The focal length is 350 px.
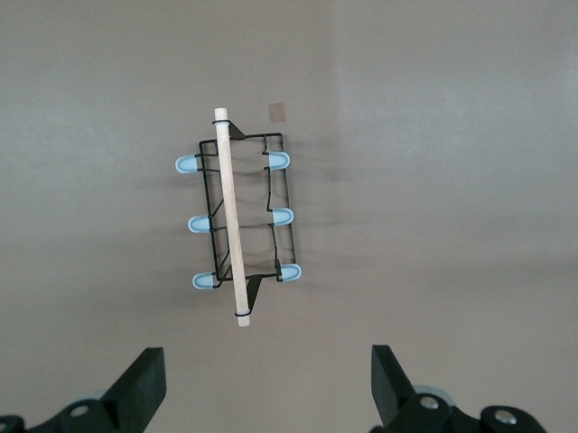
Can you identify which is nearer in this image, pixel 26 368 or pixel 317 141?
pixel 317 141

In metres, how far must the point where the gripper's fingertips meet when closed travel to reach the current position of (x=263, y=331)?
0.448

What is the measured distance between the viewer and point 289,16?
1.732 ft

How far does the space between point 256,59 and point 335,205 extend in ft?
0.842

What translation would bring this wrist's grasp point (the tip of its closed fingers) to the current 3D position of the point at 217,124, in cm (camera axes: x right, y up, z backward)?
(-6.9, 16.5, -20.8)

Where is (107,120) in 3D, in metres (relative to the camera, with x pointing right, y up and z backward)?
(-0.290, 0.157, -0.545)

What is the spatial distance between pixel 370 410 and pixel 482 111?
53.8cm

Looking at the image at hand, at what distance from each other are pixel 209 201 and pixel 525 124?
51.8 centimetres

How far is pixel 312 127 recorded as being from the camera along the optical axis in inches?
21.66

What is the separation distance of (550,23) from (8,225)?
35.87 inches

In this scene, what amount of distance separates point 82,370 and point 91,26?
0.561 m

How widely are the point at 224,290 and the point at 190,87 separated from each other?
0.330 m

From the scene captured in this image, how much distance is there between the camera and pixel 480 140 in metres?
0.555

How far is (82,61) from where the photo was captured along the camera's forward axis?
534 millimetres

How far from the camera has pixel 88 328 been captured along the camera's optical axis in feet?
1.930

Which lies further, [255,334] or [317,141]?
[255,334]

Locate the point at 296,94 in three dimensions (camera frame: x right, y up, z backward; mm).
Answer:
(8, 196, -543)

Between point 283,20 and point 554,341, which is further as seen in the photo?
point 554,341

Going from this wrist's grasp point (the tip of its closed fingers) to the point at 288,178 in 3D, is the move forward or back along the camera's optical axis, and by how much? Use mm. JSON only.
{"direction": "forward", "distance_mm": 396}

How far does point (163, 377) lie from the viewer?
151 millimetres

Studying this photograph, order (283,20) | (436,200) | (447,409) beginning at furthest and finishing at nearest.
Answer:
(436,200)
(283,20)
(447,409)

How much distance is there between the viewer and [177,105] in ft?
1.784

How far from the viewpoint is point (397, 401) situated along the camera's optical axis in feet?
0.371

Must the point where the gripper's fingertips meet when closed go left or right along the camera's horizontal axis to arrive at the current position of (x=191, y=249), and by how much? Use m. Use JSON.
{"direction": "left", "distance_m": 0.153}

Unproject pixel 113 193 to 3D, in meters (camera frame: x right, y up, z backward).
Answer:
(-0.287, 0.043, -0.560)

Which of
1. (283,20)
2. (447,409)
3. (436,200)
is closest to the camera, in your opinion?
(447,409)

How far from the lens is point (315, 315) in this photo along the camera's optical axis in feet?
1.932
